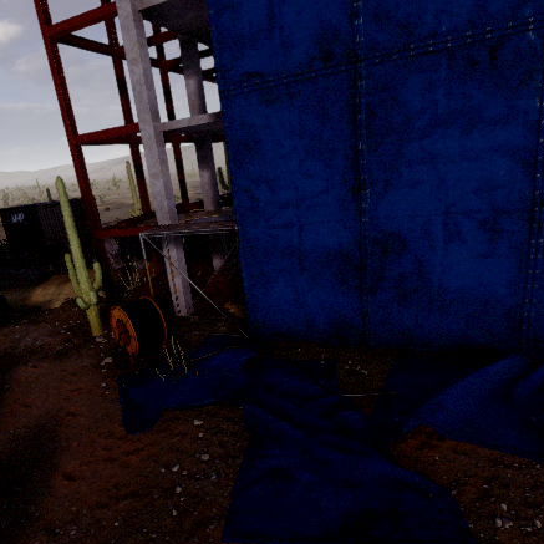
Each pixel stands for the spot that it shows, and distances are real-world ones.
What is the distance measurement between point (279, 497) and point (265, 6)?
11.7 metres

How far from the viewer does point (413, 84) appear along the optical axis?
10.3 m

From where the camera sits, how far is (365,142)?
1101 centimetres

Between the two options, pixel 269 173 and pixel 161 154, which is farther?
pixel 161 154

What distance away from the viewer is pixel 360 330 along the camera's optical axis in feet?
41.3

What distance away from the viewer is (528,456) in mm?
7810

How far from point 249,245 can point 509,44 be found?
8.07 meters

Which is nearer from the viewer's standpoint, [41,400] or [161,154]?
[41,400]

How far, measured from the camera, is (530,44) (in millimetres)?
9401

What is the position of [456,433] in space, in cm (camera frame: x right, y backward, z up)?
(381, -855, -340)

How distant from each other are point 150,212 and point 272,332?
967 centimetres

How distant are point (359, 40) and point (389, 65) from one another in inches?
38.6

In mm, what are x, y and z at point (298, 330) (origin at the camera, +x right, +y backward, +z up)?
(820, -13290, -1964)

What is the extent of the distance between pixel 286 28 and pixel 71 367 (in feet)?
40.7

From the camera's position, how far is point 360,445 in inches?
323

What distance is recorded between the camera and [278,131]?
1165 cm

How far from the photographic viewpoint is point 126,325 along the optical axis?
40.2 feet

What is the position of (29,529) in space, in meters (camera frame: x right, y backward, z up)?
(-4.58, -6.94, -4.86)

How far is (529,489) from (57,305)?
68.8 ft

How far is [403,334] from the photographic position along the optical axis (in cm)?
1217

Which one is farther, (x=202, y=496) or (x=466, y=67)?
(x=466, y=67)

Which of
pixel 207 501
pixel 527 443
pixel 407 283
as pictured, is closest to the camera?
pixel 207 501

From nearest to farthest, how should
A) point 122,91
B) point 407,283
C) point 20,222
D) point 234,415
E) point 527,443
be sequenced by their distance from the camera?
point 527,443, point 234,415, point 407,283, point 122,91, point 20,222
